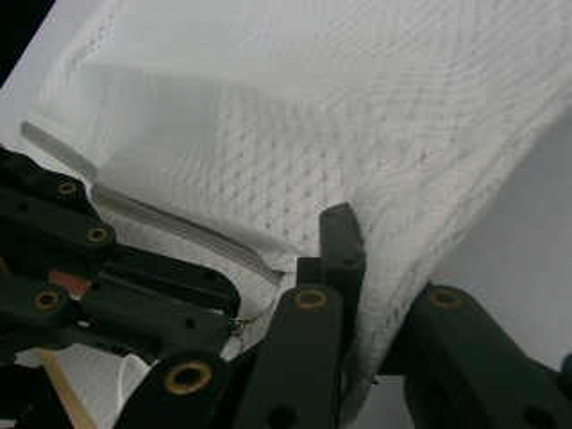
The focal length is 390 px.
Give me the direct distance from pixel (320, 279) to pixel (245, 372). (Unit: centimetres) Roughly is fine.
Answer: Around 3 cm, point to point.
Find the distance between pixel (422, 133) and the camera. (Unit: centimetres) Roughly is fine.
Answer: Estimated at 11 cm.
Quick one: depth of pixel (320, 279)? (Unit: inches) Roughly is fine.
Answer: The camera is 3 in from pixel (320, 279).
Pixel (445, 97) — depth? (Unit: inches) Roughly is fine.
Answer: Around 5 in.
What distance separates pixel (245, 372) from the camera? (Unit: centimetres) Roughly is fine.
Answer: Roughly 6 cm.
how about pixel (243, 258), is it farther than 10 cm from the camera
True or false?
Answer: true
